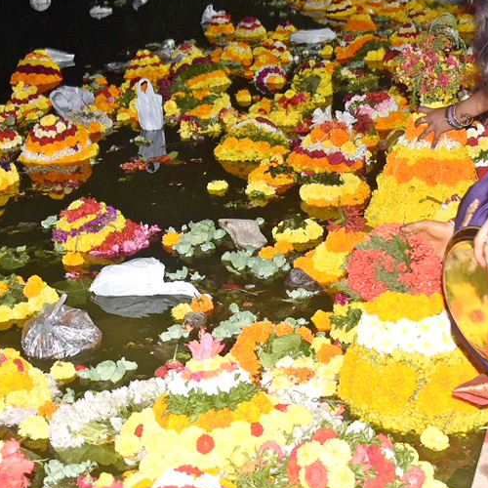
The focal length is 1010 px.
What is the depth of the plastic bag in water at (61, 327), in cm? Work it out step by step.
Endpoints: (28, 357), (86, 312)
True size ≈ 29.1 cm
Size in pixels = √((86 − 28)² + (357 − 312)²) = 73 px
Distance = focal length × true size / size in pixels = 1010 × 29.1 / 73 = 402.6 cm
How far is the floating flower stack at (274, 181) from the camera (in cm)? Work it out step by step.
Endpoints: (247, 179), (296, 179)
True size ≈ 26.7 cm
Size in pixels = 296 − 247 = 49 px
Distance = focal length × true size / size in pixels = 1010 × 26.7 / 49 = 550.3 cm
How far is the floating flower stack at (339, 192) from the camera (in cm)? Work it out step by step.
Endpoints: (299, 192), (370, 188)
True size ≈ 37.0 cm
Size in pixels = √((370 − 299)² + (192 − 188)²) = 71 px
Distance = focal length × true size / size in pixels = 1010 × 37.0 / 71 = 526.3 cm
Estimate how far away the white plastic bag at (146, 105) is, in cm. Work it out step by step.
Endpoints: (145, 77), (149, 132)
True size ≈ 35.6 cm
Size in pixels = √((149 − 145)² + (132 − 77)²) = 55 px
Distance = focal length × true size / size in pixels = 1010 × 35.6 / 55 = 653.7 cm
